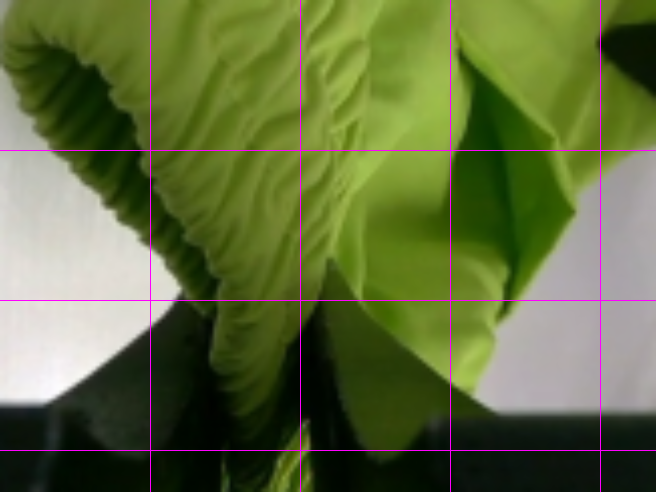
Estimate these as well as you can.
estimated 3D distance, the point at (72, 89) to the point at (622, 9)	311 mm.
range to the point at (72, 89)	103 mm.
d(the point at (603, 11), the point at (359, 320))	291 mm.
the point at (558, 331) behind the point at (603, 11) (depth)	118 mm.
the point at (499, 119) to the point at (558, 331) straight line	178 mm.
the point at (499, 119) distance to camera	330 mm.
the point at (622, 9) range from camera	353 mm.
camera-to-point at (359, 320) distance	106 mm.
